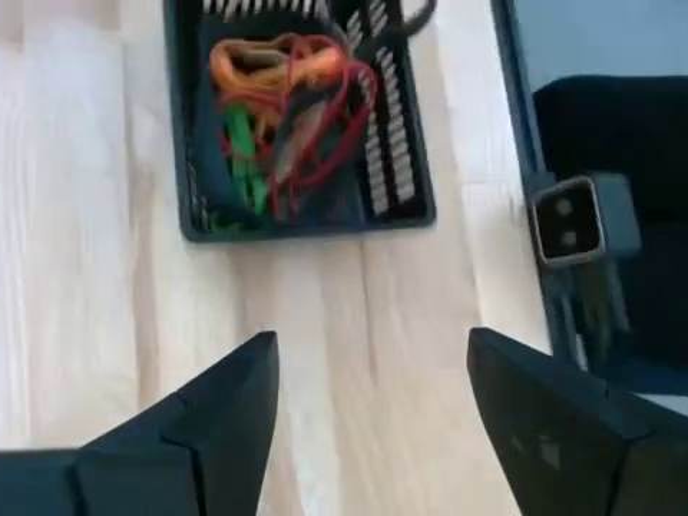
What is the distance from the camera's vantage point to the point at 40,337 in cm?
20.6

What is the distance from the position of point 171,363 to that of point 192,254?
5.4 centimetres

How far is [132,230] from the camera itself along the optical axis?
22.6 centimetres

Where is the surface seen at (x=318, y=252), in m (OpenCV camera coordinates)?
(-0.014, -0.003, 0.250)

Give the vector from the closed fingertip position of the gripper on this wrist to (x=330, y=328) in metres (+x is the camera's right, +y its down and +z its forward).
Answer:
(-0.014, 0.017, 0.134)

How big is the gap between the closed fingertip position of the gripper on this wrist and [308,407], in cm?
13.7

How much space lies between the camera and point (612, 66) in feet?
4.636

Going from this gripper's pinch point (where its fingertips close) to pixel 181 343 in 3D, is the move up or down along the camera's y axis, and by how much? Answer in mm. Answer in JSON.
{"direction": "down", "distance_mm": 21}

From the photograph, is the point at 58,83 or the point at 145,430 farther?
the point at 58,83

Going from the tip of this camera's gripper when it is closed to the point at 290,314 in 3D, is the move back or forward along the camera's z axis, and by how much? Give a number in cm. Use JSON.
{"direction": "forward", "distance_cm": 13.0}

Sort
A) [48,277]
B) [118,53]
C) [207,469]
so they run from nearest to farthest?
[207,469] → [48,277] → [118,53]

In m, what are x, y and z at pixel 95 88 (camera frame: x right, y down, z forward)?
(-0.128, -0.087, 0.234)

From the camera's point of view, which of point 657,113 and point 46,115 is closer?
point 46,115

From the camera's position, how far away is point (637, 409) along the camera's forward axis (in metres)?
0.067

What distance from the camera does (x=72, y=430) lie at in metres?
0.203

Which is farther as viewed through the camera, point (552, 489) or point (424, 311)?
point (424, 311)

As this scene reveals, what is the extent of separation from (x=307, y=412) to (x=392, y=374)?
49 millimetres

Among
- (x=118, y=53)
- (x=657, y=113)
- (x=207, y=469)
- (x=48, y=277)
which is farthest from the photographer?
(x=657, y=113)

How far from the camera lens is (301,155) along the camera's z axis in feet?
0.792

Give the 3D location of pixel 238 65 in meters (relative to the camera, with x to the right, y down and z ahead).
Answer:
(-0.054, -0.098, 0.236)

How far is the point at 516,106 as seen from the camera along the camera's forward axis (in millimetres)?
304

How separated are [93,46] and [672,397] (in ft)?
2.745

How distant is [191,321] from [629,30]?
1727 millimetres

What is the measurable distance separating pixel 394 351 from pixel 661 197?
0.574 metres

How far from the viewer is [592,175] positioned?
24.9 centimetres

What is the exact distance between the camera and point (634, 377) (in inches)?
25.18

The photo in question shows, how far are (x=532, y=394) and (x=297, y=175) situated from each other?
18.6 centimetres
